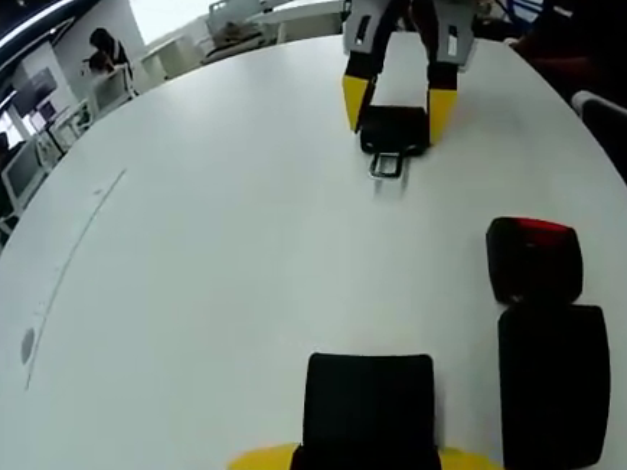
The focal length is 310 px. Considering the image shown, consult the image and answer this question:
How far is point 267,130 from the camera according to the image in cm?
29.6

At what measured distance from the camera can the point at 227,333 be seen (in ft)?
0.53

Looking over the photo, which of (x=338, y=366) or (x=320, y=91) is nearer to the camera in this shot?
(x=338, y=366)

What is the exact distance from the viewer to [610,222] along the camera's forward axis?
0.490ft

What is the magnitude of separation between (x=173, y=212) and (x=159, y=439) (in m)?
0.18

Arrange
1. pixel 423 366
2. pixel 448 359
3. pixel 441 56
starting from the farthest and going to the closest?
1. pixel 441 56
2. pixel 448 359
3. pixel 423 366

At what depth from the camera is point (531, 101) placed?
0.891 ft

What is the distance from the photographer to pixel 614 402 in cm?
7.9

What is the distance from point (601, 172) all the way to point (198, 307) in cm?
35.1

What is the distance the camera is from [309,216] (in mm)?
202

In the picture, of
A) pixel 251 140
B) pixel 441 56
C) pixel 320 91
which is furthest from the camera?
pixel 320 91

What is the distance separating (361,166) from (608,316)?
201 millimetres

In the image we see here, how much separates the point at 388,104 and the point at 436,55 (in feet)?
0.32

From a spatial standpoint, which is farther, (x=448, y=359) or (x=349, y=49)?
(x=349, y=49)

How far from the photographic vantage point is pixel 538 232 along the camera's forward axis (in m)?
0.12

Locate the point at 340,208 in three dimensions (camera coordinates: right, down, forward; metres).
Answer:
(0.018, -0.018, 0.200)

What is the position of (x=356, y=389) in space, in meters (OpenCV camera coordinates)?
(0.014, 0.052, 0.091)

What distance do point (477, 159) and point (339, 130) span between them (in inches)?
4.81

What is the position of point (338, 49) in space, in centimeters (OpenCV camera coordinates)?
(2.7, -33.2, 46.6)

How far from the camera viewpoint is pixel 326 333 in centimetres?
14.7

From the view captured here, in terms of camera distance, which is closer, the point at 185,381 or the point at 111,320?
the point at 185,381

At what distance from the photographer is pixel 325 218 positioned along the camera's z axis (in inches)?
7.78

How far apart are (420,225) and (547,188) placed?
0.376 feet
